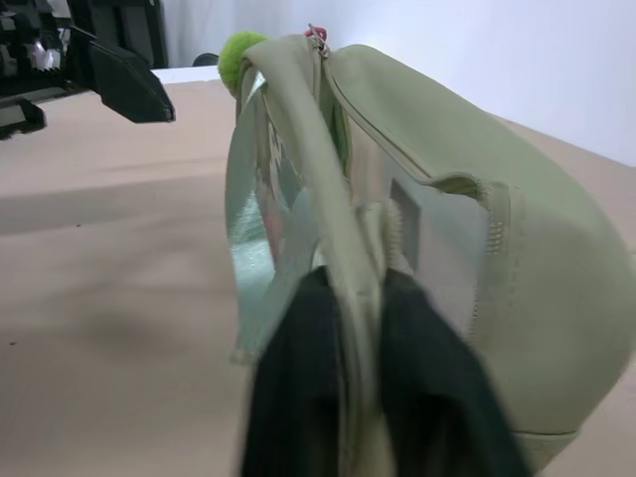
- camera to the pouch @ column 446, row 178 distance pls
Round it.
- 11 centimeters
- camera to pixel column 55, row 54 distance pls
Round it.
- 17 centimeters
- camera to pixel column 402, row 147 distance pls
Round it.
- 13 centimeters
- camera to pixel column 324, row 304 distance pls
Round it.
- 7 centimeters
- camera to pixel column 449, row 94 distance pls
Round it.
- 14 centimeters
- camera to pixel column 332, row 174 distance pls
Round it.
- 10 centimeters
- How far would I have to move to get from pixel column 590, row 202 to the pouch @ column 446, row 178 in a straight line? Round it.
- 4 centimeters
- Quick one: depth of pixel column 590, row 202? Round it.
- 11 centimeters
